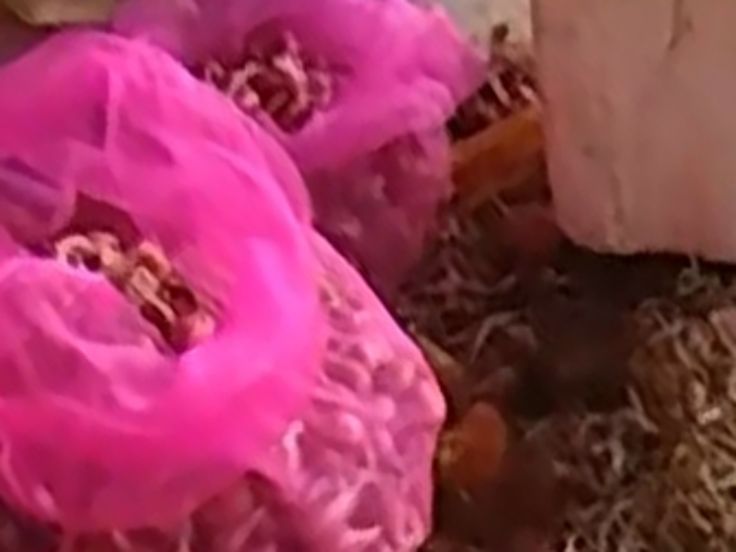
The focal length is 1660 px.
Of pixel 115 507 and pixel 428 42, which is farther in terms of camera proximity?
pixel 428 42

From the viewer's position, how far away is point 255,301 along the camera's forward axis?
98.2 centimetres

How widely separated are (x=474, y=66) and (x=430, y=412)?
0.519m

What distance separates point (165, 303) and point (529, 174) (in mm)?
592

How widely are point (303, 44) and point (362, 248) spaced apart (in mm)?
196

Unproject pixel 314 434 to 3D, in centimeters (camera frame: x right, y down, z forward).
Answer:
(-3.4, 10.0, 104.8)

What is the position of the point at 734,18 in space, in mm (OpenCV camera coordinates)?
(292, -205, 1311)

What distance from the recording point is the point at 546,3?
1376 millimetres

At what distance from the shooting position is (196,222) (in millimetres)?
1156

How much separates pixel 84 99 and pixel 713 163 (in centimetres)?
53.0

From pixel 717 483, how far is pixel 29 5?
0.829 meters

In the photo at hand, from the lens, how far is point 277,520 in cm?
104.0

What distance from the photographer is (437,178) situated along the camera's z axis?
1442 mm

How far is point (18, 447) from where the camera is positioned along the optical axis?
1023mm

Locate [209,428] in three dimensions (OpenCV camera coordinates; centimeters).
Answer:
(-9.4, 9.1, 99.8)

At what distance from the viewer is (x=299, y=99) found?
1376 mm

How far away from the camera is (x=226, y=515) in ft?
3.393

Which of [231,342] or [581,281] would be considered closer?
[231,342]

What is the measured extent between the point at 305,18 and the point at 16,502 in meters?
0.610

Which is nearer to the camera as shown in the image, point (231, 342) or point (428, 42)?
point (231, 342)

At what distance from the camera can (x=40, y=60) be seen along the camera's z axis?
3.818ft
